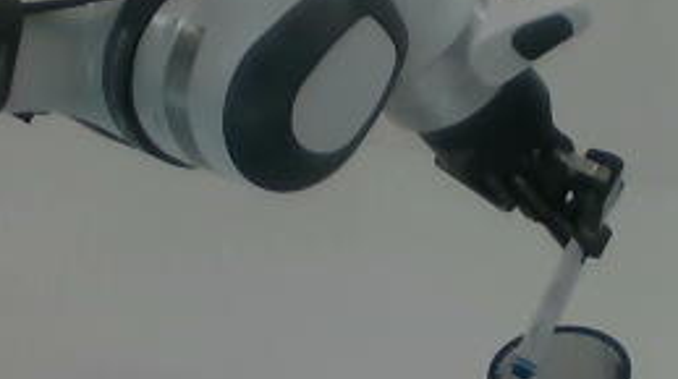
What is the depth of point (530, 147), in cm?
88.6
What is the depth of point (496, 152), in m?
0.88
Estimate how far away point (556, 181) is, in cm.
91.7
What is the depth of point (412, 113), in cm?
84.6
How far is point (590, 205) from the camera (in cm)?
91.6
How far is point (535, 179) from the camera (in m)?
0.92
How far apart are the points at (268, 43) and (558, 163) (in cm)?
22.8
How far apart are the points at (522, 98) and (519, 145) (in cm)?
2.7
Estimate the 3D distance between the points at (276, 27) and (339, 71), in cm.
3.6
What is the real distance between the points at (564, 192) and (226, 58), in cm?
27.8
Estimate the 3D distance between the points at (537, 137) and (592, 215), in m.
0.07
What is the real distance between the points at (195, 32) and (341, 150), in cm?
8.9
